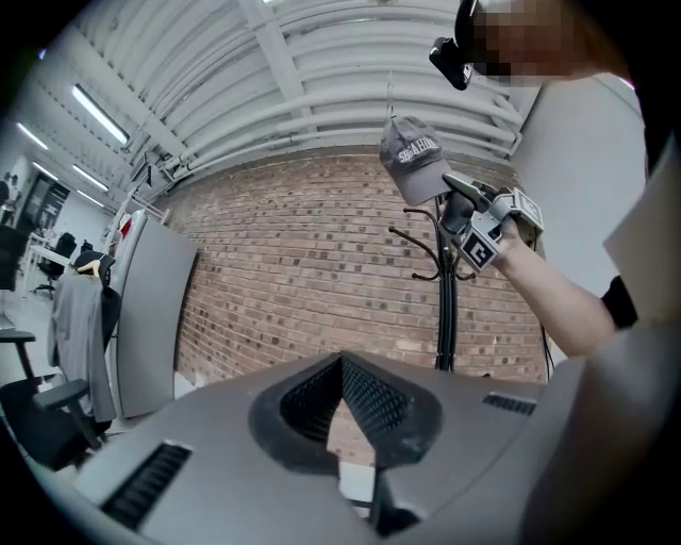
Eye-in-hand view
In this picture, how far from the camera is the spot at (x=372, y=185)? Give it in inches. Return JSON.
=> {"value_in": 39.4}
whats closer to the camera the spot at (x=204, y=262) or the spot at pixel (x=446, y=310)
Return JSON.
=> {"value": "spot at pixel (x=446, y=310)"}
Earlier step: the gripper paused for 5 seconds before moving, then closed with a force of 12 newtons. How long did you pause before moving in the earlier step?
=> 5 seconds
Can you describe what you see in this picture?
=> A person wearing a hand-held device with black-and-white markers reaches toward a grey cap by a black coat rack, in front of a brick wall in an office-like room.
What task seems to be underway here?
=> Handling a cap at a coat rack
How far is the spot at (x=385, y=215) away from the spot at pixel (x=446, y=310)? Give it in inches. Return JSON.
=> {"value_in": 26.2}
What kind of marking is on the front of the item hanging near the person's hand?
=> It has pale, raised-looking lettering across the front.
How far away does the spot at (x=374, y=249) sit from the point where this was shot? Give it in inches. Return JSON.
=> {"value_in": 34.3}
